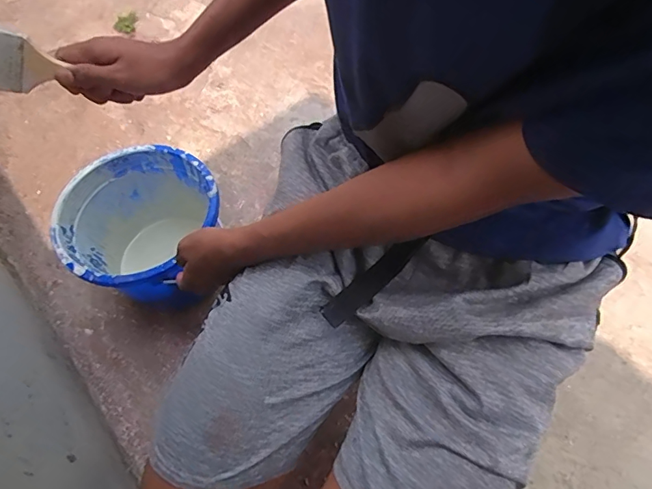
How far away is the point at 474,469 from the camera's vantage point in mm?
395

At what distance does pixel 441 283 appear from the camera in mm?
470

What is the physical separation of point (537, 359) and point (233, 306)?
0.292 metres

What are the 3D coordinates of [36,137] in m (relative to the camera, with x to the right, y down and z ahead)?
(-0.621, -0.229, 0.999)

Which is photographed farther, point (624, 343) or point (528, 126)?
point (624, 343)

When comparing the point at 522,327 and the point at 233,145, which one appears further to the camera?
the point at 233,145

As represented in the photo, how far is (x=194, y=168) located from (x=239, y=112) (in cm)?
35.8

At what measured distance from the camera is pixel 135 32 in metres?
1.141

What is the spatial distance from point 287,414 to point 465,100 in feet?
1.095

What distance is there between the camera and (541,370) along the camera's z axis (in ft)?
1.356

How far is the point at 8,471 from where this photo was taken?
39.2cm

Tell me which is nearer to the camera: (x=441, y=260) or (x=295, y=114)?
(x=441, y=260)

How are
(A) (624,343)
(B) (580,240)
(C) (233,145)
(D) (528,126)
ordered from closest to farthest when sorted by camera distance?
1. (D) (528,126)
2. (B) (580,240)
3. (A) (624,343)
4. (C) (233,145)

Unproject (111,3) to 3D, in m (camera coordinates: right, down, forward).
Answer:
(-0.549, -0.618, 1.194)

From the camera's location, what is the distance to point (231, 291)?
1.616 feet

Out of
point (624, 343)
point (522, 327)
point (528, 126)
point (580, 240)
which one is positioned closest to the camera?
point (528, 126)

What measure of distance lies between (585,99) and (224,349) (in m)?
0.367

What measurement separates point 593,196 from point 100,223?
2.414 feet

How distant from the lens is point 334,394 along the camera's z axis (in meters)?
0.494

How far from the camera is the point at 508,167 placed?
0.298 m

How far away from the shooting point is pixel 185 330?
2.579 ft

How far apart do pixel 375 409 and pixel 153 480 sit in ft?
0.778

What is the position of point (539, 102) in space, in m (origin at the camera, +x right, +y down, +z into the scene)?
(0.117, -0.078, 0.257)
